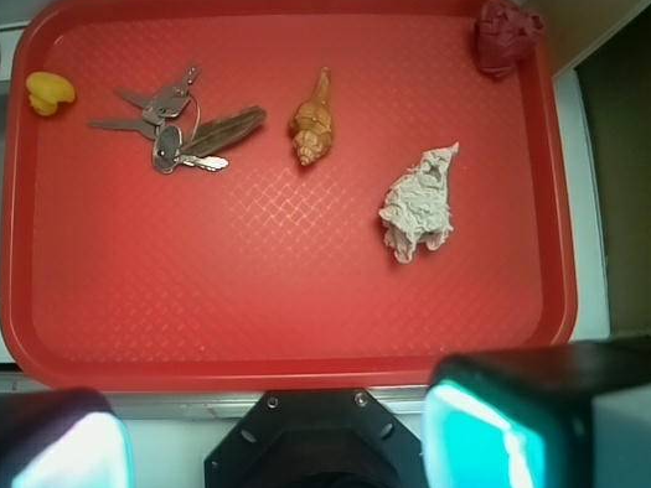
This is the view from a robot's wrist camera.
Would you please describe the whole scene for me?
A red tray with a textured surface holds a bunch of keys with a brown fob, a spiral shell and a crumpled whitish wad. A small yellow duck-like toy sits at the left edge, and a crumpled dark red item is at the top right corner. Dark gripper parts are visible along the bottom of the view.
how far between the shell at <313, 119> and the red tray at <277, 327>
Roughly is fine.
15 cm
Checking: how far is the yellow rubber duck at <50, 92> from my camera right now? Roughly is fine.
That's 27 cm.
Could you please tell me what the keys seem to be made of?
The keys seem to be made of metal.
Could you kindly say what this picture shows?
The picture shows a few small objects spread out on a red tray, seen from above with parts of a gripper in the foreground.
From where this photo was taken, how far away is the flat striped leaf-shaped fob at <221, 129>? Roughly is fine.
About 30 cm.
What distance separates the spot at pixel <404, 190> from the camera? Roughly is fine.
It's 29 cm away.
